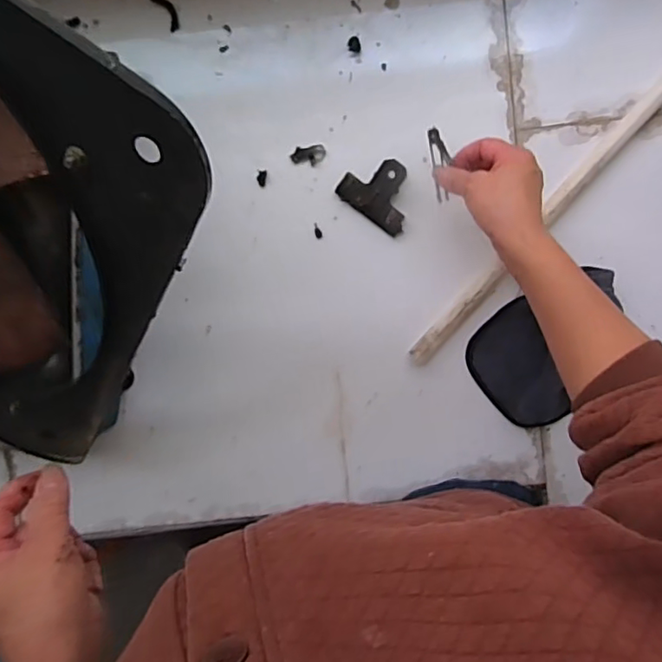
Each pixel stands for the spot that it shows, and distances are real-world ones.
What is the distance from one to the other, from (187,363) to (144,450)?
11.1 centimetres

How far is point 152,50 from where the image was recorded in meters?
0.609

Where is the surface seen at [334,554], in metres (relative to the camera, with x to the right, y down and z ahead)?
(0.004, 0.103, 0.264)

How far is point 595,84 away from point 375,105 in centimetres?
23.8

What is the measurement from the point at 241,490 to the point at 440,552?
0.484 m

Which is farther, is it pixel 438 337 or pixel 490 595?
pixel 438 337

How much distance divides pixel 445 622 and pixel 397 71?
53.8cm

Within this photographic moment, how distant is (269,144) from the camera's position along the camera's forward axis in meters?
0.611

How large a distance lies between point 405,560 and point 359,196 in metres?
0.432

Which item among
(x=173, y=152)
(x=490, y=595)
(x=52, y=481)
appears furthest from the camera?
(x=52, y=481)

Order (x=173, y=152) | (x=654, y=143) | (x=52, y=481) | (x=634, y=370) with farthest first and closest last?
(x=654, y=143) > (x=52, y=481) > (x=634, y=370) > (x=173, y=152)

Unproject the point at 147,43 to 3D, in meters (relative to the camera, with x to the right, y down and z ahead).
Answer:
(-0.181, -0.298, 0.609)

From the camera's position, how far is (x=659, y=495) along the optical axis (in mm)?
248

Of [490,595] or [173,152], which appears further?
[173,152]

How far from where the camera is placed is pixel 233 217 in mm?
628

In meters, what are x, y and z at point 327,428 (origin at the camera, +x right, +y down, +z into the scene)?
(0.003, 0.112, 0.655)

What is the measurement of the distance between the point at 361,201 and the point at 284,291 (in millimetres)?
133

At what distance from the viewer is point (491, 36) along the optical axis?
0.563 m

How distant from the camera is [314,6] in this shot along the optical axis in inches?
22.96

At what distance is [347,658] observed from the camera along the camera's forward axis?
224 millimetres

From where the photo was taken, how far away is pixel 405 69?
0.584 m

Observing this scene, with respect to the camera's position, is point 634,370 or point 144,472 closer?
point 634,370

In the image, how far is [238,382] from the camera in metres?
0.670
